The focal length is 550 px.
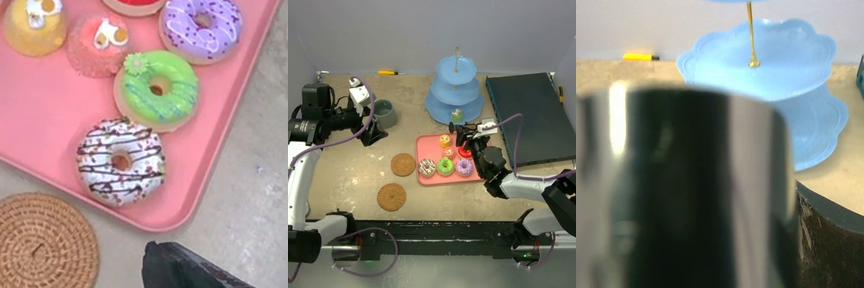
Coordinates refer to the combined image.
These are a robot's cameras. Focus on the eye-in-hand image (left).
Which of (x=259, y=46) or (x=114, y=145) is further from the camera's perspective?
(x=259, y=46)

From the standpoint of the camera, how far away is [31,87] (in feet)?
1.50

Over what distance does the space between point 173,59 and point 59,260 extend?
0.610 ft

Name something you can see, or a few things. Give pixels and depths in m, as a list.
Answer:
- green doughnut (156, 88): 0.470 m
- pink tray (8, 115): 0.444 m
- purple doughnut (200, 22): 0.486 m
- chocolate-drizzled doughnut (120, 161): 0.431 m

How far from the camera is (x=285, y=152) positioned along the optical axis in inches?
19.56

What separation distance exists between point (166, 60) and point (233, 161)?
102mm

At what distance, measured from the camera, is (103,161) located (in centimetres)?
42.0

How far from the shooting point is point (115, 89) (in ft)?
1.50

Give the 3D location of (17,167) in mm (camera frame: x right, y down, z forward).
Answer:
(-101, 19, 427)

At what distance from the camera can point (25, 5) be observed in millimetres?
444

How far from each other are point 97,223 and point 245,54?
202 millimetres

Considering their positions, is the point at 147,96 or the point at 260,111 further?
the point at 260,111

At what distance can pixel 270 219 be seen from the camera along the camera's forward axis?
0.47m

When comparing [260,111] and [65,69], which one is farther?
[260,111]

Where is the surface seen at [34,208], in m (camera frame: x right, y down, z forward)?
(-0.086, 0.051, 0.423)

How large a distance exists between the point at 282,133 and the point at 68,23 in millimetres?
205

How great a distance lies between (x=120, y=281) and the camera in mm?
428

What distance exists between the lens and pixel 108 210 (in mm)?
427
